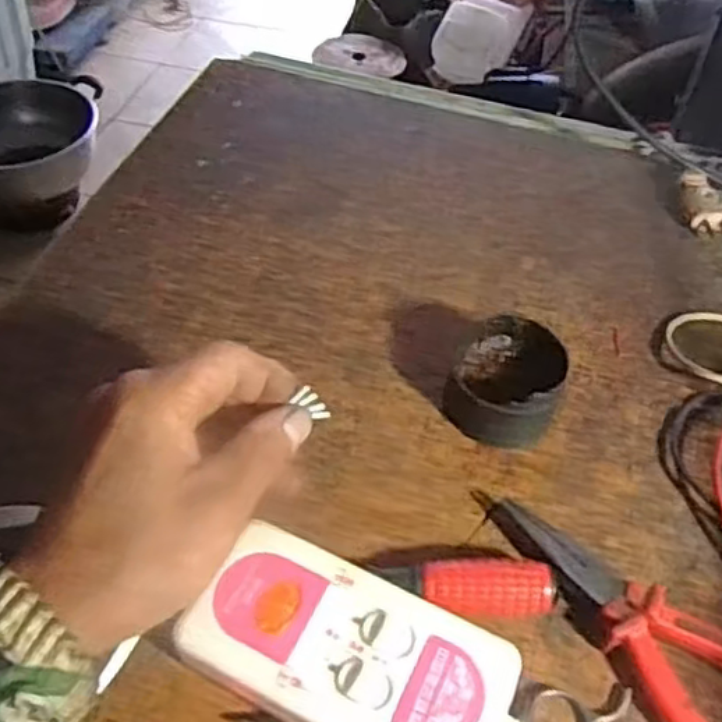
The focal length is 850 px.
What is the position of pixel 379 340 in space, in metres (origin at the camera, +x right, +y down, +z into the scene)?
(0.010, -0.014, 0.488)

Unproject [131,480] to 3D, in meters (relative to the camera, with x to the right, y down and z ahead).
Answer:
(-0.080, 0.039, 0.302)

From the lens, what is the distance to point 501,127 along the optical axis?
65.1 centimetres

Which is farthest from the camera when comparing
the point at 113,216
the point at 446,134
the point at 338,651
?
the point at 446,134

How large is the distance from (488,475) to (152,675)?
0.18 meters

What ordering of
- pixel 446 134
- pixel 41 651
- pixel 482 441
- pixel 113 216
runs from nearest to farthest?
pixel 41 651, pixel 482 441, pixel 113 216, pixel 446 134

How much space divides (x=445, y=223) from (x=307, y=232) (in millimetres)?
92

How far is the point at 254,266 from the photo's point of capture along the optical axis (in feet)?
1.70

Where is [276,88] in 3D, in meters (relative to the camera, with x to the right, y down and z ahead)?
(-0.067, -0.217, 0.651)

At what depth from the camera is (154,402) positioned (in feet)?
1.03

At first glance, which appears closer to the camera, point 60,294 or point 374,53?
point 60,294

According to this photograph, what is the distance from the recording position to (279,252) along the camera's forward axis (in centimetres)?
53.0

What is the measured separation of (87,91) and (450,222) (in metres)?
1.27

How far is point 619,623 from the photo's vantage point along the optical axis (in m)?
0.37

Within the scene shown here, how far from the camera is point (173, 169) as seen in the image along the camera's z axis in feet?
1.87

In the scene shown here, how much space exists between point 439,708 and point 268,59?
1.799 feet

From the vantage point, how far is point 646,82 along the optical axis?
1748mm

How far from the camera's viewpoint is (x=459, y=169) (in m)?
0.61

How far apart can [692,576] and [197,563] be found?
23.6cm

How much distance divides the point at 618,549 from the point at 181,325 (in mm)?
255

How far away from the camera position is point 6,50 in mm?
1642

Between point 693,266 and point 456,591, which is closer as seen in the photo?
point 456,591

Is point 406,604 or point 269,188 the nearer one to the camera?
point 406,604
